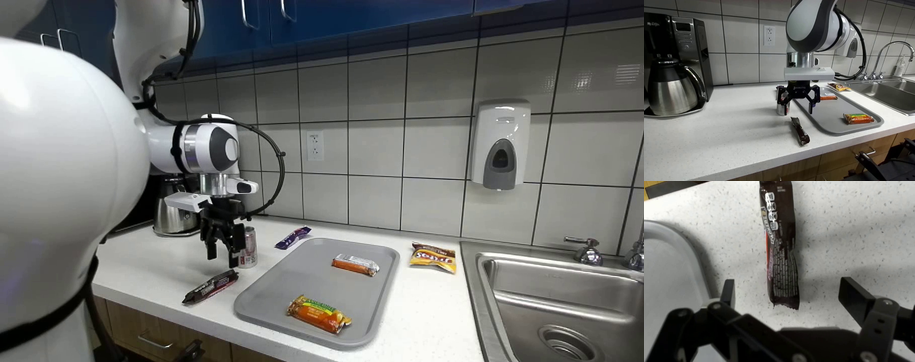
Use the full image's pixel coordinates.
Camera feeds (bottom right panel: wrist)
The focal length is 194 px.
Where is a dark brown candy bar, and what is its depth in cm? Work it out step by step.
Position in the image: (782, 242)
Edges: (766, 241), (795, 238)
Size in the image = √((795 - 766)² + (241 - 238)²) = 29 px
True size ≈ 2.8 cm
Distance from the camera = focal length × true size / size in the image = 194 × 2.8 / 29 = 18.7 cm
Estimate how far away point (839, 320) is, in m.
0.23
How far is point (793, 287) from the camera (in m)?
0.19
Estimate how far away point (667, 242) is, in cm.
21.0
